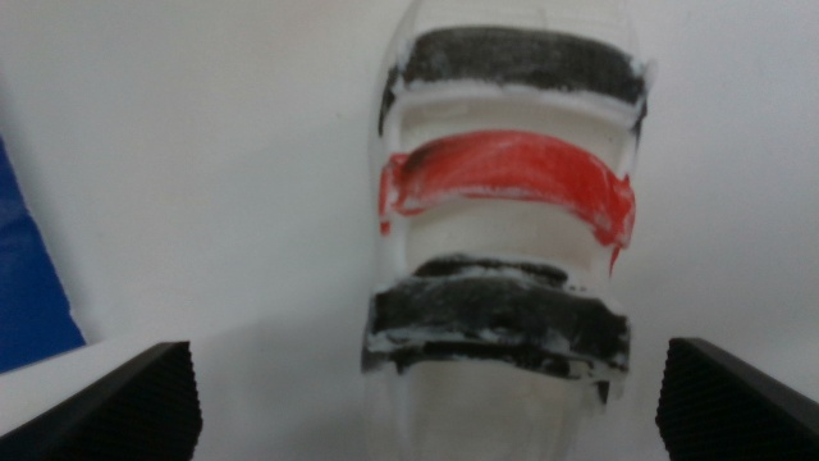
fingertips → the shoe at pixel (506,243): 31 mm.
